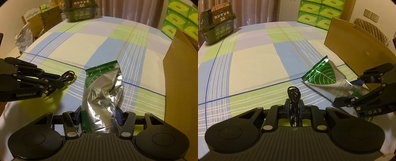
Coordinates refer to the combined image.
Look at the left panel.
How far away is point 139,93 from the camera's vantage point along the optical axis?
7.51 inches

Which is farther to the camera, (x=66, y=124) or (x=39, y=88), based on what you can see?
(x=39, y=88)

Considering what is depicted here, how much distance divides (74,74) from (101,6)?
136.9cm

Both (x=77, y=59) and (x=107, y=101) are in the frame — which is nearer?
(x=107, y=101)

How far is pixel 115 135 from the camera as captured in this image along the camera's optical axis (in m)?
0.057

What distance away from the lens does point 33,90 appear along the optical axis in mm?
117

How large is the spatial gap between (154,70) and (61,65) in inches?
10.33

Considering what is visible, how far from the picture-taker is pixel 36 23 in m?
0.720

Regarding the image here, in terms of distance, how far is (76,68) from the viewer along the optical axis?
0.235 metres

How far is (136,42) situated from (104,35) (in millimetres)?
124

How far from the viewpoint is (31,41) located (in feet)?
2.554

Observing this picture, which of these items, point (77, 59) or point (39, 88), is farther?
point (77, 59)

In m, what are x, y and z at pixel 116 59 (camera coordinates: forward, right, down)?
(0.247, 0.049, -0.073)

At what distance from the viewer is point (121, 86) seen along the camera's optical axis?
13.8 centimetres

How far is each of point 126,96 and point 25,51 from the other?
1.519 feet

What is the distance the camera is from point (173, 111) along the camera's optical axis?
5.04 inches

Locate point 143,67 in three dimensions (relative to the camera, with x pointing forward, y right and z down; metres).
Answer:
(0.228, 0.123, -0.048)
